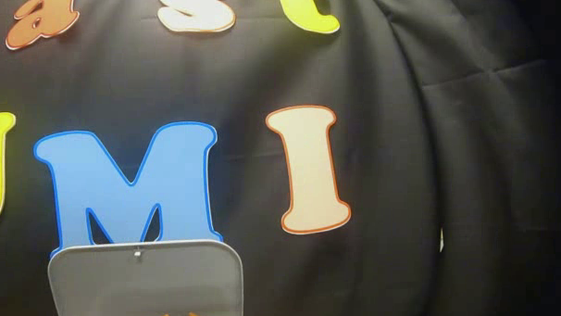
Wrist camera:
<question>How far back from the lens is pixel column 109, row 290? Roughly is fine.</question>
<answer>Approximately 212 millimeters</answer>
<question>What's the difference between how far pixel column 326, row 121 is and how far pixel column 177, row 84 is from the camera? Roughly is fine.</question>
<answer>Approximately 106 millimeters</answer>
<question>How distant is pixel column 326, row 121 from pixel column 294, row 282? Roughly is fine.</question>
<answer>Approximately 387 millimeters</answer>
<question>depth from camera for pixel column 294, row 282
Roughly is fine.</question>
<answer>Approximately 561 millimeters</answer>
<question>At what distance from the camera does pixel column 219, row 44 appear? Roughly is fine.</question>
<answer>Approximately 603 millimeters</answer>
<question>For this image, determine the depth of pixel column 230, row 197. Roughly is fine.</question>
<answer>Approximately 542 millimeters</answer>
<question>Depth to pixel column 193, row 22, please. Roughly is fine.</question>
<answer>Approximately 594 millimeters</answer>
